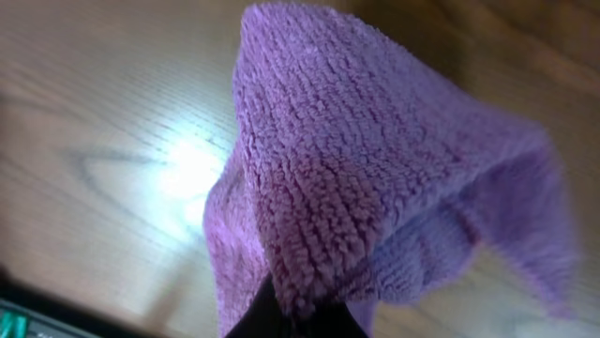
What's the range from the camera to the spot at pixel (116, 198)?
approx. 274mm
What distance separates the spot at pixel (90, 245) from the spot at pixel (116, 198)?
approx. 62mm
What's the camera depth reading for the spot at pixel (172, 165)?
approx. 261mm
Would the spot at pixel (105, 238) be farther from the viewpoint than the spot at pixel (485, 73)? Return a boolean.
true
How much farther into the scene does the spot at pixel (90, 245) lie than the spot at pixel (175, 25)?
approx. 63mm
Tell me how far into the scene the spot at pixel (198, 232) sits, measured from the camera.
approx. 278mm
